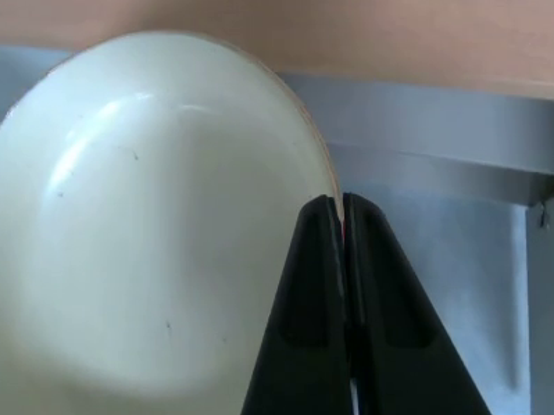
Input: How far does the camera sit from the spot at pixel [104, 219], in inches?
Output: ~7.3 in
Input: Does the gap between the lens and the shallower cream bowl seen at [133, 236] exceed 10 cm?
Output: Yes
